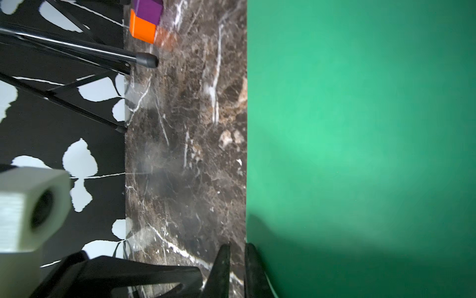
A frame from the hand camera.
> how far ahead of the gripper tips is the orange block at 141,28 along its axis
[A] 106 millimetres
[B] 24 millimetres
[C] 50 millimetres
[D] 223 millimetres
D
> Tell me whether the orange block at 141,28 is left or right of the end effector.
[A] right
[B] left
B
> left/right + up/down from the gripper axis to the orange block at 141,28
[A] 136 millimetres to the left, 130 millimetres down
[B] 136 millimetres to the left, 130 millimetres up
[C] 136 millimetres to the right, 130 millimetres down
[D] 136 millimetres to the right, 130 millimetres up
B
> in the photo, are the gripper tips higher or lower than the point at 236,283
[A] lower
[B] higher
B
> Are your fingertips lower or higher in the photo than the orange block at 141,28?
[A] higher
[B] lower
B
